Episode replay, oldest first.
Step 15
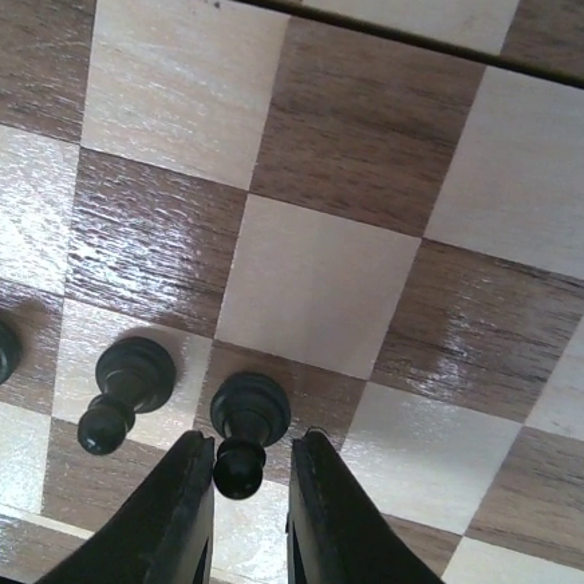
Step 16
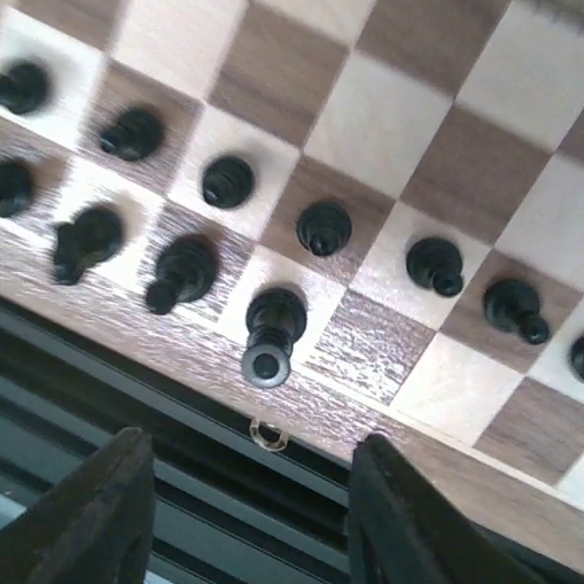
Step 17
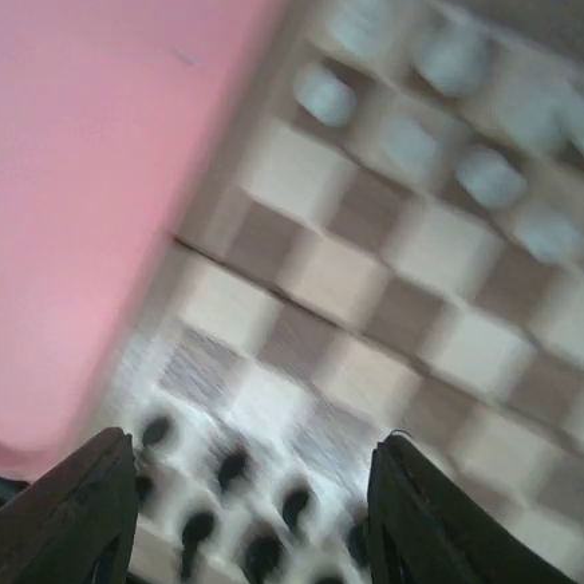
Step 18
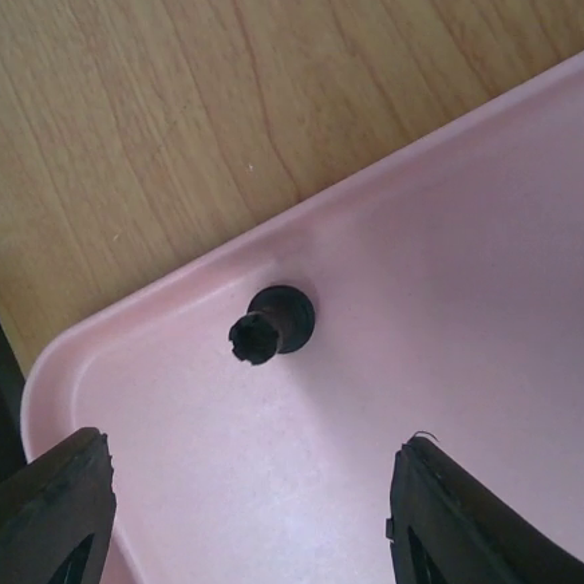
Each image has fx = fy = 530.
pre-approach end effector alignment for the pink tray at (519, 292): Right: 0.06 m / up: 0.02 m
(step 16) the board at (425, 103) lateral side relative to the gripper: Right
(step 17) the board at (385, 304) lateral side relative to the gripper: Right
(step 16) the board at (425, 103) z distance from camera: 0.14 m
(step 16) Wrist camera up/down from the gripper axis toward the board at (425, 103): Up
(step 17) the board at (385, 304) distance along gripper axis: 0.11 m
